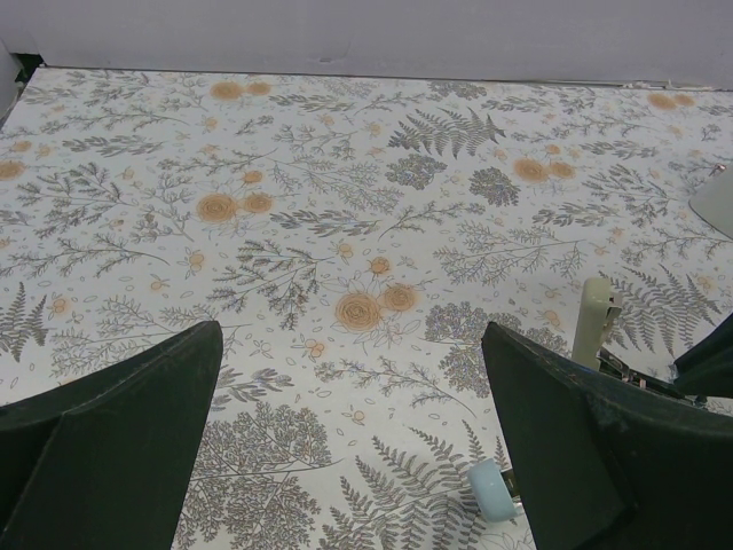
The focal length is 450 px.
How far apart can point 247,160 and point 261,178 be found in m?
0.03

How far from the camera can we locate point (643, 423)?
0.229 feet

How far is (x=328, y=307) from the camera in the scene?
397mm

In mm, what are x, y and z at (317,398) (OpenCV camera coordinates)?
(-31, 93, 350)

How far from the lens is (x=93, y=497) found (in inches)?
3.05

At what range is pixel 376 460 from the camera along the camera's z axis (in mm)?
327

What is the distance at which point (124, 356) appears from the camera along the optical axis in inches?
13.98

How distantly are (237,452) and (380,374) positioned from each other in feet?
0.41

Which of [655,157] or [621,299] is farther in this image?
[655,157]

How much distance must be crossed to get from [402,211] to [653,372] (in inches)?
10.78

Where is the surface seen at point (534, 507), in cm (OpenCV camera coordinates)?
(4.4, 5.6, 11.0)

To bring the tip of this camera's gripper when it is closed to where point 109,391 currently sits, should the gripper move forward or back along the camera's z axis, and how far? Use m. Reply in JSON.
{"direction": "back", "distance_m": 0.063}

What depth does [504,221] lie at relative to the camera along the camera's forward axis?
47.6 cm

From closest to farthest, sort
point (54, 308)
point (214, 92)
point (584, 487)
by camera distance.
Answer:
point (584, 487) < point (54, 308) < point (214, 92)

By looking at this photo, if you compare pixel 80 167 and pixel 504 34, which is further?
pixel 504 34

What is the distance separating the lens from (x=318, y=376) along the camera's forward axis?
1.181 ft

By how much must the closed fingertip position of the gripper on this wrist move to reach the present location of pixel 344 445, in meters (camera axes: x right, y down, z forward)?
(-0.008, 0.104, 0.182)

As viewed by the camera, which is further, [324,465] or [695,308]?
[695,308]

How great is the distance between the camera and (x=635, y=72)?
67.7 centimetres

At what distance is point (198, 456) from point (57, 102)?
1.519 feet

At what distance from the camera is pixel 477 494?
22.3cm

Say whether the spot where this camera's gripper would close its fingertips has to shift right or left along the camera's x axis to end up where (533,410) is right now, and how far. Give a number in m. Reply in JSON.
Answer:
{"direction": "right", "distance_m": 0.045}

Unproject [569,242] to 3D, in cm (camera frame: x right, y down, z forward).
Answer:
(22.2, -3.8, 46.8)

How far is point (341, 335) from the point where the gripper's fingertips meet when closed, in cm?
23.5

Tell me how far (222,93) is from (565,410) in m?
0.58

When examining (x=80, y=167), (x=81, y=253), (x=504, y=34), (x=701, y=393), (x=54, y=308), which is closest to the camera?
(x=701, y=393)
